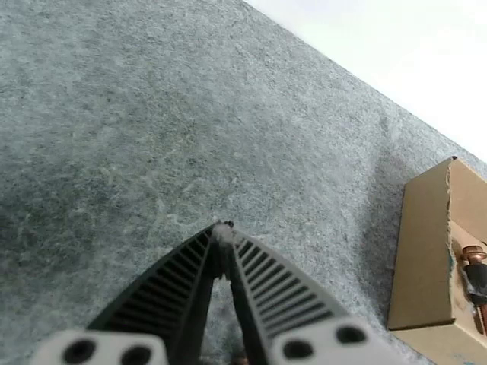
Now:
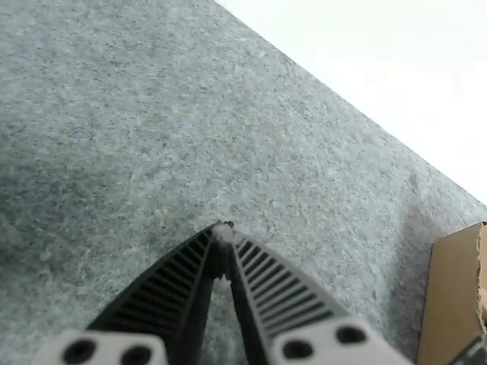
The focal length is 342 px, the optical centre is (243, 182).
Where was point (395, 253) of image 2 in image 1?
[366, 196]
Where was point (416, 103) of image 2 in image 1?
[382, 41]
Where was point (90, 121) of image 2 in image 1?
[19, 78]
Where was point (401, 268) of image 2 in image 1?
[373, 210]
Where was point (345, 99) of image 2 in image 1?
[309, 45]
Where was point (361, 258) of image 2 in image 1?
[330, 204]
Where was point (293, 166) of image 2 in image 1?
[255, 116]
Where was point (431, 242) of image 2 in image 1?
[403, 184]
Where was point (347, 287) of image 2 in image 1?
[317, 233]
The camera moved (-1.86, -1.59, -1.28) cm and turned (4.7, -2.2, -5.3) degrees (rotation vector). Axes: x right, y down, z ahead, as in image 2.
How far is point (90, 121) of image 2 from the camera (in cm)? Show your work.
Same point in image 1: (19, 78)
Lens distortion: small
Without the rotation = (19, 78) rotated by (-4.7, 2.2, 5.3) degrees = (51, 91)
Disparity in x = 51 − 90 = -39 px
Pixels from centre = 51 − 243 = -192 px
Depth = (focal length × move right − pixels from centre × move ahead) / disparity = (342 × (-1.86) − (-192) × (-1.28)) / (-39) = (-636.12 − 245.76) / (-39) = -881.88 / (-39) = 22.6 cm
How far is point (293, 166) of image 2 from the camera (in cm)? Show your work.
Same point in image 1: (255, 116)
Lens distortion: small
Without the rotation = (255, 116) rotated by (-4.7, 2.2, 5.3) degrees = (273, 147)
Disparity in x = 273 − 293 = -20 px
Pixels from centre = 273 − 243 = 30 px
Depth = (focal length × move right − pixels from centre × move ahead) / disparity = (342 × (-1.86) − 30 × (-1.28)) / (-20) = (-636.12 − (-38.4)) / (-20) = -597.72 / (-20) = 29.9 cm
